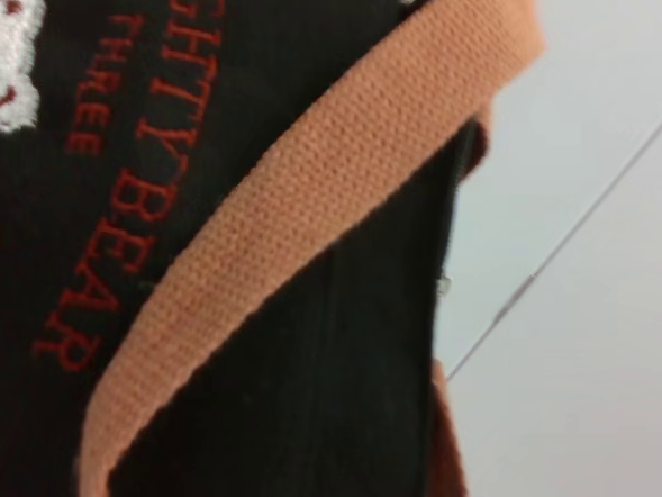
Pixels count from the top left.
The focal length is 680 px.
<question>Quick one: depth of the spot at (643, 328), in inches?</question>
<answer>18.5 inches</answer>
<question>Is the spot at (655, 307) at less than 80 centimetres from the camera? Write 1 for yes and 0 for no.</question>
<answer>1</answer>
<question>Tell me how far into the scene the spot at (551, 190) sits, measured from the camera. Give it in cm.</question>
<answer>55.6 centimetres</answer>
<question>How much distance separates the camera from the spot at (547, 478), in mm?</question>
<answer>466 millimetres</answer>
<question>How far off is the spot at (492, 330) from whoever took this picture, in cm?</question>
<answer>53.2 centimetres</answer>
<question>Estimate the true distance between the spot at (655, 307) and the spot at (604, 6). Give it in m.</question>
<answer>0.289 metres</answer>
